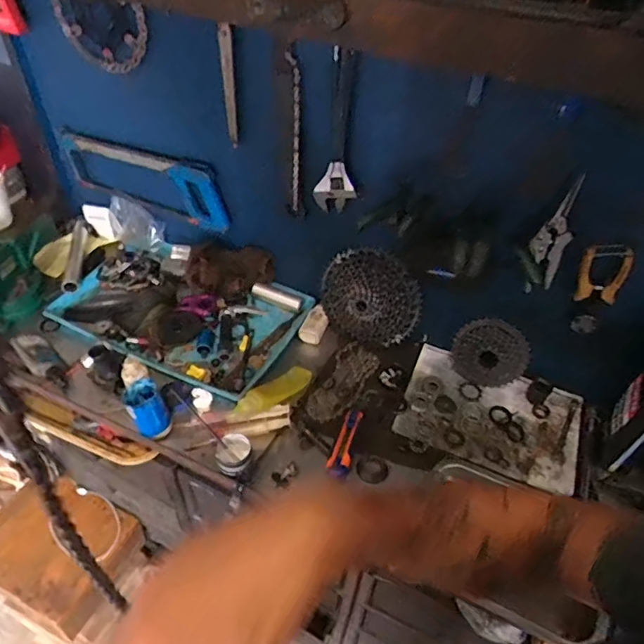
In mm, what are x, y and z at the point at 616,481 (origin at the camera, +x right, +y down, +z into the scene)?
(475, 257, 820)

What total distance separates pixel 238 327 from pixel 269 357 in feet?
0.317

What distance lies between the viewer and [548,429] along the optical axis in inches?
34.72

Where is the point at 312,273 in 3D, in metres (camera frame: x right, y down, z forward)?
(-0.019, -0.097, 1.014)

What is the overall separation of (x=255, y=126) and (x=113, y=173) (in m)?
0.391

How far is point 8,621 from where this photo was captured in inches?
56.49

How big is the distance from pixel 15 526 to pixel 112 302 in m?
0.660

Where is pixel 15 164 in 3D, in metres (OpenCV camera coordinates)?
(-0.749, -0.383, 1.243)

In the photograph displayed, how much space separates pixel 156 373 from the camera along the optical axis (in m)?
0.927

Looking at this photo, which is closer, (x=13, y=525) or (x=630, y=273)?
(x=630, y=273)

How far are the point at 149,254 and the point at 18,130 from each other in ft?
1.510

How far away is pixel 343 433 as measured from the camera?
81.5 centimetres

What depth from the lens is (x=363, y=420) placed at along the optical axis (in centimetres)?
85.8

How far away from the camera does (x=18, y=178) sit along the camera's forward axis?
1.271 meters

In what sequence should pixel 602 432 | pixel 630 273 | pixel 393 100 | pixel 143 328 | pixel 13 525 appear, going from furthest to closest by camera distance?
pixel 13 525, pixel 143 328, pixel 602 432, pixel 630 273, pixel 393 100

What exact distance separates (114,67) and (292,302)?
20.85 inches

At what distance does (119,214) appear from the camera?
1.144 metres

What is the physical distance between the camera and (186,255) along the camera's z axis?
1.053 meters

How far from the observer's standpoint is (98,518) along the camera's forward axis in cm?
122.3

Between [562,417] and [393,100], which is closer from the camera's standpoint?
[393,100]

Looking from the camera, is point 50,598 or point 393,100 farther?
point 50,598

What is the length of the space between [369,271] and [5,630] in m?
1.443

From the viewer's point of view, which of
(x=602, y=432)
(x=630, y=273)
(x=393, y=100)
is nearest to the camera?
(x=393, y=100)
